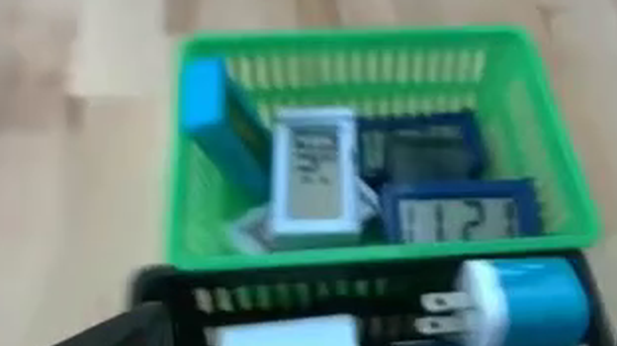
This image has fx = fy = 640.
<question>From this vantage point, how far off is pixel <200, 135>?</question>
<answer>24.3 cm</answer>
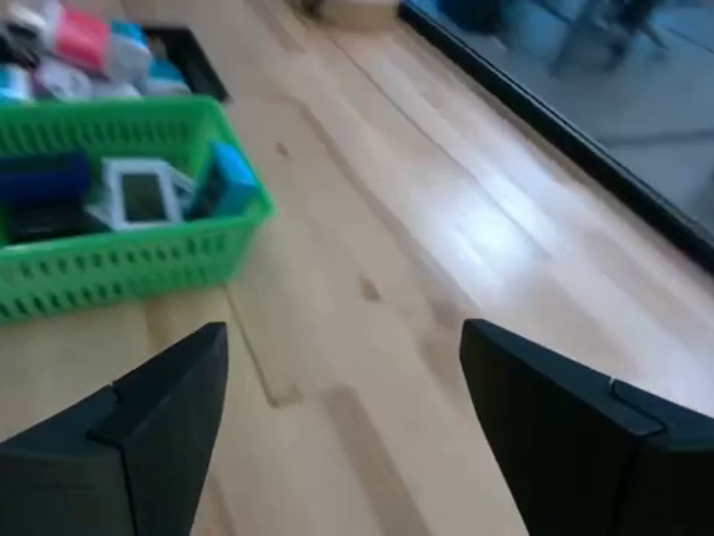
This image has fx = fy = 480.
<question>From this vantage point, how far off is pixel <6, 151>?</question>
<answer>24.5 cm</answer>
